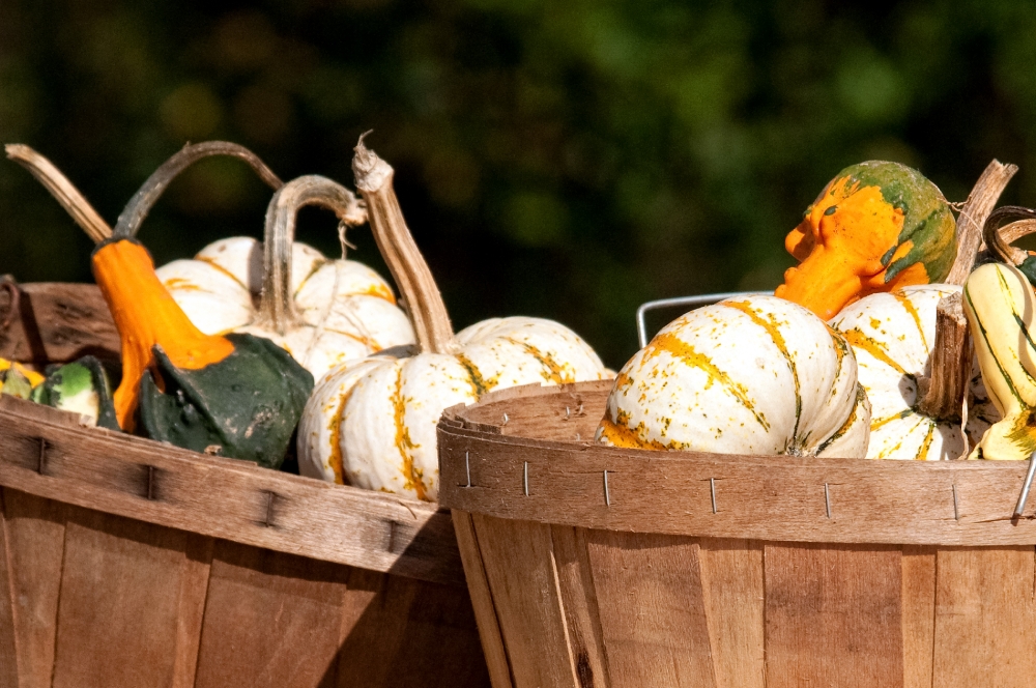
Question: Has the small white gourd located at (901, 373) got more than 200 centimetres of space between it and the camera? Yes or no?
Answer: No.

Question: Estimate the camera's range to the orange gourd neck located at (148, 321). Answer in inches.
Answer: 35.2 inches.

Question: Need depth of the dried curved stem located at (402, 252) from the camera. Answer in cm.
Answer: 89.2 centimetres.

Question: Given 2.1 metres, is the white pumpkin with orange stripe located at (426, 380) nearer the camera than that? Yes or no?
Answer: Yes.

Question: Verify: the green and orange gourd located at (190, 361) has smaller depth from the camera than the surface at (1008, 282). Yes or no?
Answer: No.

